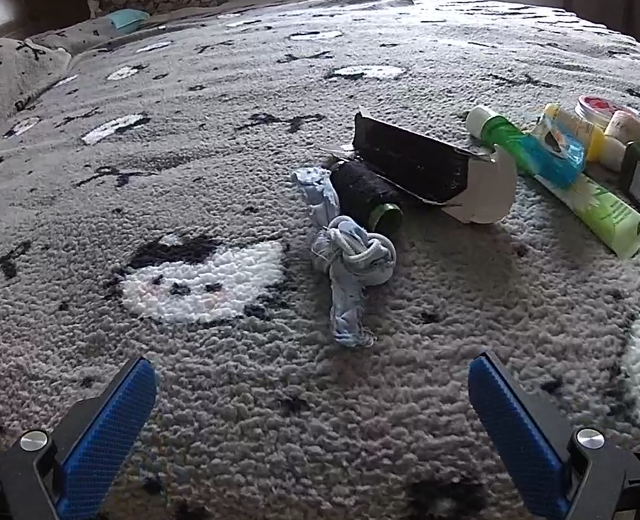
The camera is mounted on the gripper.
[request] How far does the spot at pixel [84, 169] lie from the point of view of this shot? No need to be exact. Reply in plain English.
[reply] The spot at pixel [84, 169] is at a depth of 327 mm.
[request] How do the spot at pixel [474, 35] and the spot at pixel [510, 79] compare, which is closer to the camera? Reply in plain English.
[reply] In this photo, of the spot at pixel [474, 35] and the spot at pixel [510, 79], the one closer to the camera is the spot at pixel [510, 79].
[request] Guess how far the spot at pixel [481, 337] is from the lens. No need to be exact. Reply in plain English.
[reply] The distance between the lens and the spot at pixel [481, 337] is 154 mm.
[request] Is the camera more than 200 mm away from the spot at pixel [502, 446]? (Y/N)
[reply] N
